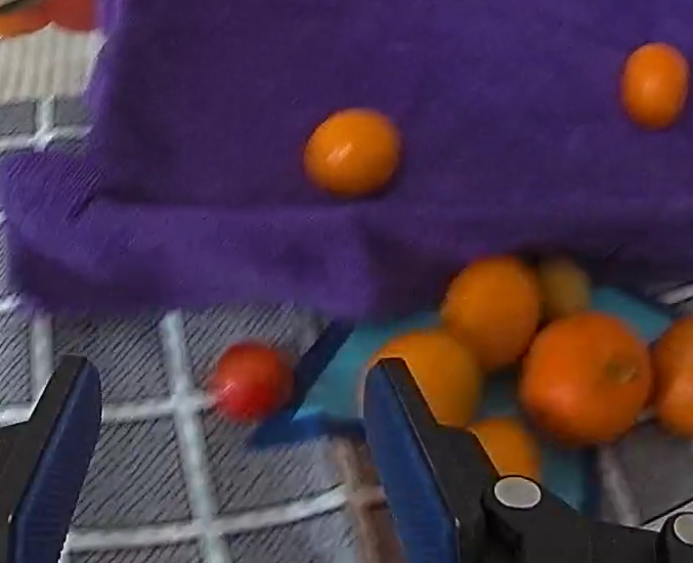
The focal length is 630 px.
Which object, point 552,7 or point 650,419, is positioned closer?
point 650,419

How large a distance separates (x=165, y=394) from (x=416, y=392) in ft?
0.337

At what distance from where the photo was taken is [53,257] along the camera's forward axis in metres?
0.178

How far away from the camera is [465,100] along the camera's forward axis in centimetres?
27.0

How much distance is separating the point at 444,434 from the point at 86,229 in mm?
122

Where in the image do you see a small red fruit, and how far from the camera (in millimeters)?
(251, 379), 171 millimeters

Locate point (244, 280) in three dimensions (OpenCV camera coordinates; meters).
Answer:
(-0.031, 0.000, 0.188)

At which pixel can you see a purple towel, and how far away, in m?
[397,75], 0.274 m

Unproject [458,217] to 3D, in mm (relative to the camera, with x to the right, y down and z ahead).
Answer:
(34, -19, 188)

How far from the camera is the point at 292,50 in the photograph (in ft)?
0.901

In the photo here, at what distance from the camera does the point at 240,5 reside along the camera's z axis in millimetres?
285

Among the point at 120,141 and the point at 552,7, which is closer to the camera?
the point at 120,141

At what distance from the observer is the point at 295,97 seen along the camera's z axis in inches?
10.10

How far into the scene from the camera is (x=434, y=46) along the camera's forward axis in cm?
29.1

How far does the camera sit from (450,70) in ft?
0.924

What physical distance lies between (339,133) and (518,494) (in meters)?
0.154

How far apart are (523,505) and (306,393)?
11.4 cm

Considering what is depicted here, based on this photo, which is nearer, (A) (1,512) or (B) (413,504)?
(A) (1,512)

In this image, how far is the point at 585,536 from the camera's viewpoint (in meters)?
0.073
